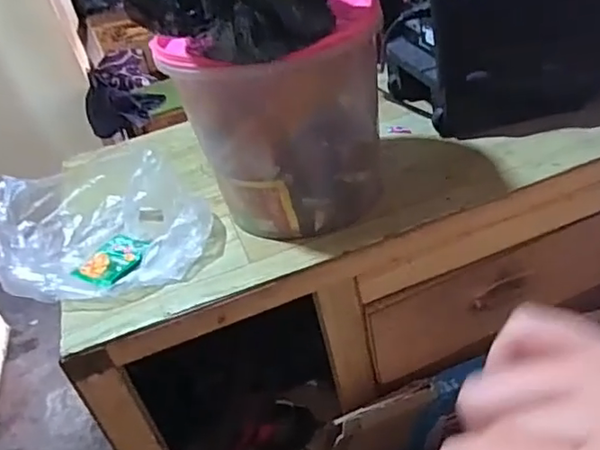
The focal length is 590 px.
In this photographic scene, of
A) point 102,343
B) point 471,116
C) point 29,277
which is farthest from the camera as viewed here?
point 471,116

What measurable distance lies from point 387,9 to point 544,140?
0.329 metres

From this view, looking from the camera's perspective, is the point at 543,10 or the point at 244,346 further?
the point at 244,346

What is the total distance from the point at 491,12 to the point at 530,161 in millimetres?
204

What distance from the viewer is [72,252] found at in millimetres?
819

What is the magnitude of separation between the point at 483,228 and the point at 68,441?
1666mm

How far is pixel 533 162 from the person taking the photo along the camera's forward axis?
2.556 ft

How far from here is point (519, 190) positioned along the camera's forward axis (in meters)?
0.749

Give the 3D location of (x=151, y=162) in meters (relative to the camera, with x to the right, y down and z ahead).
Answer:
(-0.182, -0.077, 0.765)

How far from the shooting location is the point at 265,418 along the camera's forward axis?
903 millimetres

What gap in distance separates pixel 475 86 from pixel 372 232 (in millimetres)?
282

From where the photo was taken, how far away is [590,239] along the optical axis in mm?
837

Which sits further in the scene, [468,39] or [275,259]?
[468,39]

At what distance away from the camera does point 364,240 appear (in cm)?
71.4

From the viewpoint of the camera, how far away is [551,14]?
2.508 feet

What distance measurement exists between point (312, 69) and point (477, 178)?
267mm

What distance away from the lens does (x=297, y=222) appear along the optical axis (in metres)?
0.729

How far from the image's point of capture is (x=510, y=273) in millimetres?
809

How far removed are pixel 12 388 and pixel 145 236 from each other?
5.758 ft

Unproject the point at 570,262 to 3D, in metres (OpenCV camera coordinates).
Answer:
(0.405, 0.056, 0.844)

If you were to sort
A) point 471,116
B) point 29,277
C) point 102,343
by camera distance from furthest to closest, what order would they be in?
1. point 471,116
2. point 29,277
3. point 102,343

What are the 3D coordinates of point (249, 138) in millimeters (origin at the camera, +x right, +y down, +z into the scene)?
(-55, -98, 688)

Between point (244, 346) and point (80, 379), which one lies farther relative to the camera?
point (244, 346)
